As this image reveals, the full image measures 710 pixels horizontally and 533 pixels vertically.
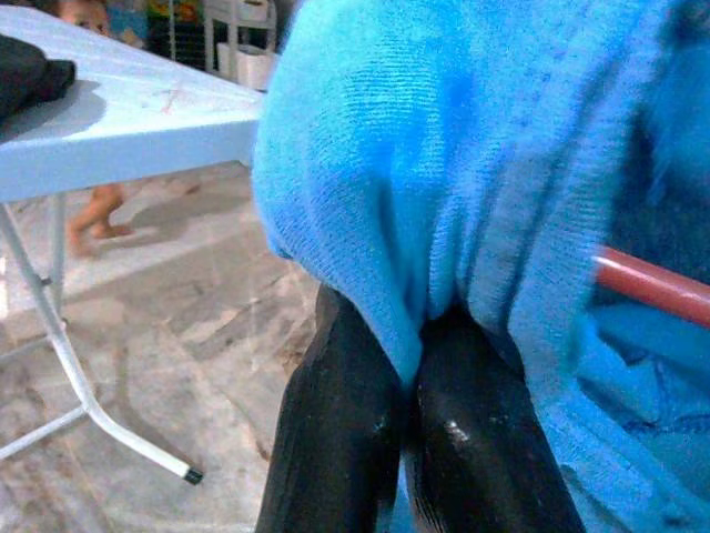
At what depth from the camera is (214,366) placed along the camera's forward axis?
3.469ft

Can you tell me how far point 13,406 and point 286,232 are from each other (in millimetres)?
1107

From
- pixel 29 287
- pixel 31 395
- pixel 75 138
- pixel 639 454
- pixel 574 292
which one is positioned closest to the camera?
pixel 574 292

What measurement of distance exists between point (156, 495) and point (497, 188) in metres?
0.95

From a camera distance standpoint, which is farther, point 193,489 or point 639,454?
point 193,489

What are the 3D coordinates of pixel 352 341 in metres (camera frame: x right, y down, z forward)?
(-0.001, 0.011, 0.065)

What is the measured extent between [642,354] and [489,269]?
0.06 meters

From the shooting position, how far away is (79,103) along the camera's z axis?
43.1 centimetres

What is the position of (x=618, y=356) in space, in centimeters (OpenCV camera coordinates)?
(5.5, 2.0, 9.5)

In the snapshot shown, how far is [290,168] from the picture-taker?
0.228 ft

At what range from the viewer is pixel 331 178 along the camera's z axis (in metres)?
0.06

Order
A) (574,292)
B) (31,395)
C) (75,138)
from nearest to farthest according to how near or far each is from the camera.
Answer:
(574,292)
(75,138)
(31,395)

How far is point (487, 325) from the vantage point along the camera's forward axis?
6.8cm

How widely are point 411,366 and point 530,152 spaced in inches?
1.34

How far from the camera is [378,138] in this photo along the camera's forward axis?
0.07 m

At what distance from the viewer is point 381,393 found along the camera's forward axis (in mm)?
60

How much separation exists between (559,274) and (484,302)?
0.036 feet

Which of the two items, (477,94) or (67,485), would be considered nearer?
(477,94)

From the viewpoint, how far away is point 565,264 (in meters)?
0.06

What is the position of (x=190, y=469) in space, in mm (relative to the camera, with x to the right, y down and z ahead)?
(-317, 380, 834)

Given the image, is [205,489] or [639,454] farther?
[205,489]

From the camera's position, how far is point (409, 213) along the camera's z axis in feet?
0.21
